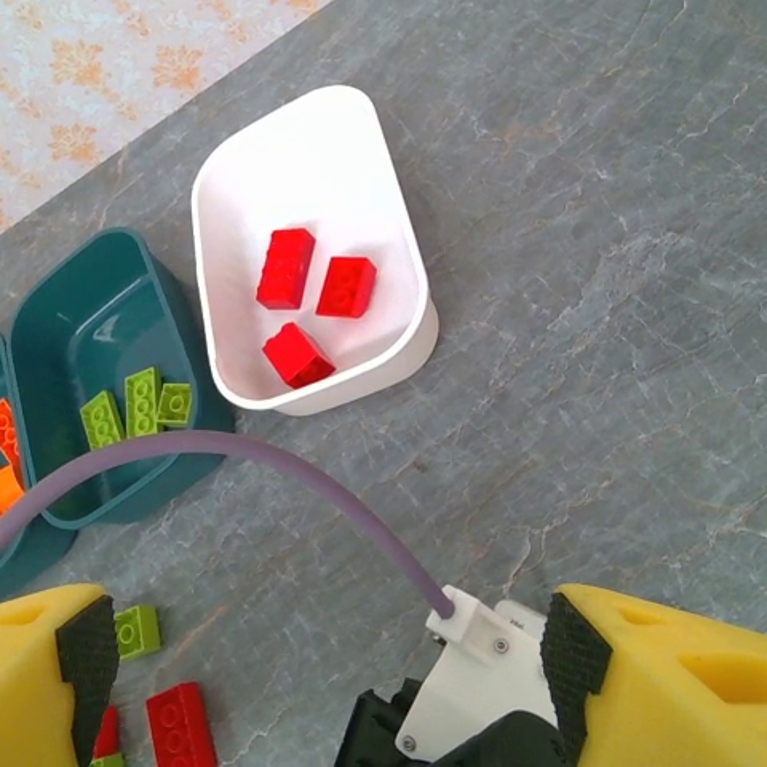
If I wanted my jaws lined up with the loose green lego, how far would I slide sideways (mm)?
135 millimetres left
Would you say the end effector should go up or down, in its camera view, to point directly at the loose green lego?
Down
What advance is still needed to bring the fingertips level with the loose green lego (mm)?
About 254 millimetres
